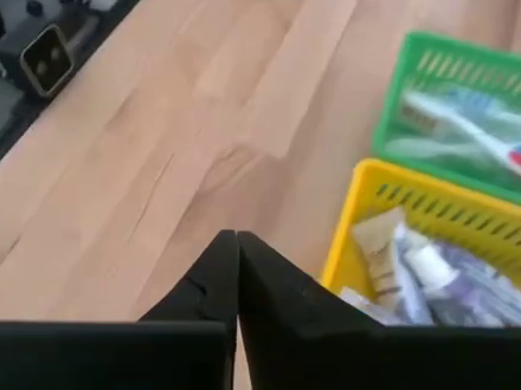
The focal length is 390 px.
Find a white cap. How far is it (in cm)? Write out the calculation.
Location: (436, 273)
Edge pixels: (418, 278), (439, 256)
Size in pixels = √((439 - 418)² + (278 - 256)²) = 30 px
Real size ≈ 1.6 cm
Distance from the camera = focal length × real size / size in pixels = 390 × 1.6 / 30 = 20.8 cm
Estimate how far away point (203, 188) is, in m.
0.275
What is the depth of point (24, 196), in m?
0.278
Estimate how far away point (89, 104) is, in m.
0.318
